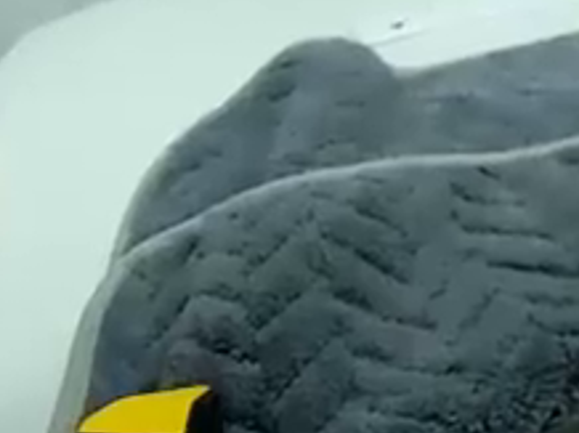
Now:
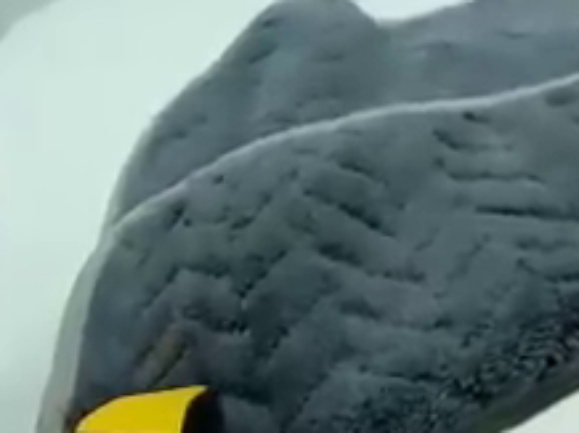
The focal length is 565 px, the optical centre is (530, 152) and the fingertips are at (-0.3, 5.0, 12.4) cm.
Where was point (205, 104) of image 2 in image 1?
[221, 139]
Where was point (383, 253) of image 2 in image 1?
[396, 300]
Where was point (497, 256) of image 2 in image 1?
[508, 308]
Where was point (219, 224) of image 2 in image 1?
[233, 256]
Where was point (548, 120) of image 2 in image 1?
[560, 179]
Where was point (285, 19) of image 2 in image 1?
[304, 61]
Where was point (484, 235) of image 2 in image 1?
[495, 287]
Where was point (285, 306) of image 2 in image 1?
[297, 346]
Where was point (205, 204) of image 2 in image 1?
[220, 238]
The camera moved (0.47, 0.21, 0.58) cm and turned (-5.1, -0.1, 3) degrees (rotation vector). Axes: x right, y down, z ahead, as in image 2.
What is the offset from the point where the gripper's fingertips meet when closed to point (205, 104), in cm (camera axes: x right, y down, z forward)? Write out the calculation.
In image 1: (221, 139)
Lens distortion: too large to triangulate
Estimated depth: about 22.5 cm
Right of the camera: about -14.7 cm
Down from the camera: about -2.2 cm
Offset = (right, down, depth) - fingertips = (-14.7, -2.2, 22.5) - (-0.3, 5.0, 12.4) = (-14.4, -7.2, 10.1) cm
If I closed now, would that point be between the fingertips? no
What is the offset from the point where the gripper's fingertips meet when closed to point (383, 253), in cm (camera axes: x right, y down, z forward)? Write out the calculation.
In image 1: (396, 300)
Lens distortion: small
Corrected for the turn = (396, 300) rotated by (5.1, 0.1, -3) degrees = (406, 254)
Parallax in x = 406 - 383 = 23 px
Pixels from centre = 406 - 530 = -124 px
Depth = (focal length * move right - pixels from centre * move ahead) / parallax = (565 * 0.47 - (-124) * 0.58) / 23 = (265.55 - (-71.92)) / 23 = 337.47 / 23 = 14.7 cm
Right of the camera: about -4.0 cm
Down from the camera: about 2.7 cm
Offset = (right, down, depth) - fingertips = (-4.0, 2.7, 14.7) - (-0.3, 5.0, 12.4) = (-3.7, -2.3, 2.3) cm
If I closed now, would that point be between the fingertips? no
